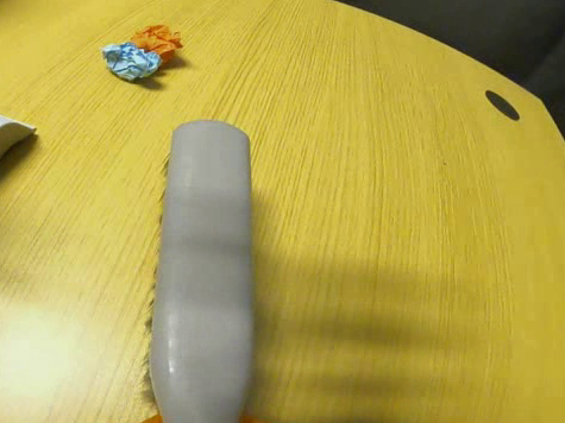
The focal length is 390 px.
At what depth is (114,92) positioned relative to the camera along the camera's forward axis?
23.9cm

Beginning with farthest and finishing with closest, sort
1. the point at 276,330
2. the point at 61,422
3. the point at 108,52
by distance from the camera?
1. the point at 108,52
2. the point at 276,330
3. the point at 61,422

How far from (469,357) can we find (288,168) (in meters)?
0.160

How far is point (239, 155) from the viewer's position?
156 millimetres

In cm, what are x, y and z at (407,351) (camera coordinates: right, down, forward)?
(6.7, 7.5, 18.1)

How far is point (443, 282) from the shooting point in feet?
0.702

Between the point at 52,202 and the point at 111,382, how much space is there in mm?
109

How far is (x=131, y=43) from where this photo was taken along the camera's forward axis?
0.247 m

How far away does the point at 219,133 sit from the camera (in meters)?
0.158

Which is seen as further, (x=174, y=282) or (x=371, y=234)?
(x=371, y=234)

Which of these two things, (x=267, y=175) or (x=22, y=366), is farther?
(x=267, y=175)

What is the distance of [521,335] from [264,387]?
0.590 feet

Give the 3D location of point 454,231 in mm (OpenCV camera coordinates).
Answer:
(114, 9, 242)

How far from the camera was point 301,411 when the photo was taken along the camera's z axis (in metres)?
0.149

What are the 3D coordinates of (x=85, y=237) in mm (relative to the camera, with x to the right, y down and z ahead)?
(-93, 11, 171)

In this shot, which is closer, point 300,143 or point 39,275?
point 39,275

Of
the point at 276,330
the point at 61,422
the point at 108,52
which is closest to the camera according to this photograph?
the point at 61,422

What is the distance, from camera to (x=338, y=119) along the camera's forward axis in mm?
275

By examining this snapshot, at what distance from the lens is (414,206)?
0.797 feet

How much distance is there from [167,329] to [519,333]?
0.224m

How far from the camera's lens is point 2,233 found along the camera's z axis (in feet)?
0.525

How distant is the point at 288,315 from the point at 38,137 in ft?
0.606

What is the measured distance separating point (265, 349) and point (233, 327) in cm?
5.4
